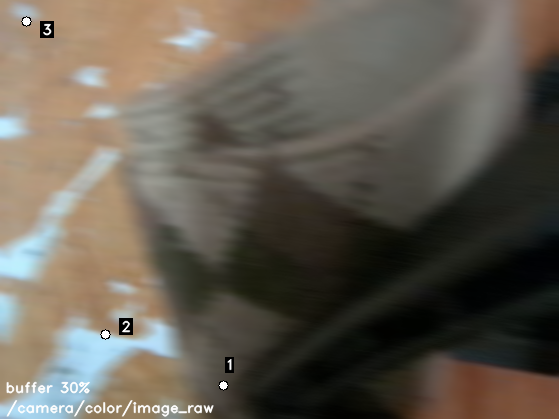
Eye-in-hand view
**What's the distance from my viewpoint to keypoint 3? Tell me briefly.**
Keypoint 3 sits 3.3 inches from the camera.

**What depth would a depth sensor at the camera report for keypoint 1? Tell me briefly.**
Keypoint 1 lies at roughly 3.9 inches from the camera.

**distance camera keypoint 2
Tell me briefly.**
From the viewpoint of this photo, keypoint 2 is 3.7 inches away.

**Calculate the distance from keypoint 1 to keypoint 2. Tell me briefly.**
Measured in 3D, the distance from keypoint 1 to keypoint 2 is 1.1 inches.

